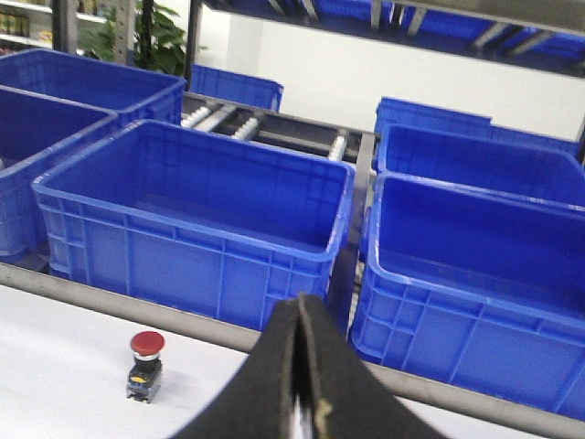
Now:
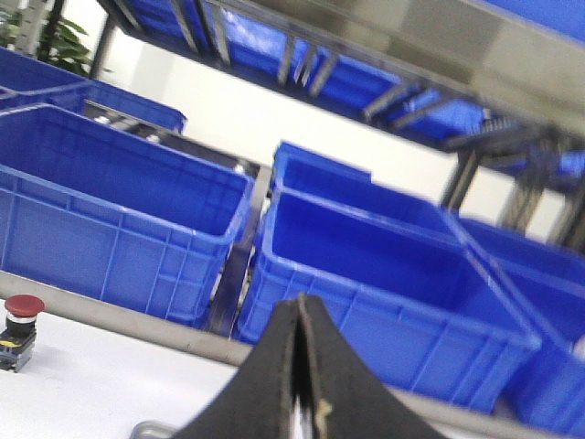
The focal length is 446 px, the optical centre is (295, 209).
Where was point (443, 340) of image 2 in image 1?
out of view
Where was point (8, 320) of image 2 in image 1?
[136, 358]
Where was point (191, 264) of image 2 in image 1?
[297, 282]
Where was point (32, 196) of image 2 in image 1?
[141, 229]
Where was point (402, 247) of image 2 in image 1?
[536, 224]
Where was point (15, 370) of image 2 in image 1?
[148, 401]
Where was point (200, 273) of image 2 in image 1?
[307, 290]
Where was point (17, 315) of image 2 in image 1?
[143, 354]
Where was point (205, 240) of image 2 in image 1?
[307, 258]
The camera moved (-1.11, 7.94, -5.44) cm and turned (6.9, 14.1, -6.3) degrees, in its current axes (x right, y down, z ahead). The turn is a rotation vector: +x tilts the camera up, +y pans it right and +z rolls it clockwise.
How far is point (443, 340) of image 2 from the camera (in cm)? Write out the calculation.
Same point in image 1: out of view, so can't triangulate
Depth ~ 60.6 cm
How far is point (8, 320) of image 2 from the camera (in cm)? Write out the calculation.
Same point in image 1: (136, 358)
Lens distortion: small
Without the rotation = (136, 358) rotated by (-6.9, -14.1, 6.3) degrees = (-39, 418)
Shift in y = 418 - 320 = 98 px
Pixels from centre = 418 - 209 = 209 px
Depth = (focal length * move down - pixels from centre * move ahead) / shift = (446 * 7.94 - 209 * (-5.44)) / 98 = (3541.24 - (-1136.96)) / 98 = 4678.2 / 98 = 47.7 cm
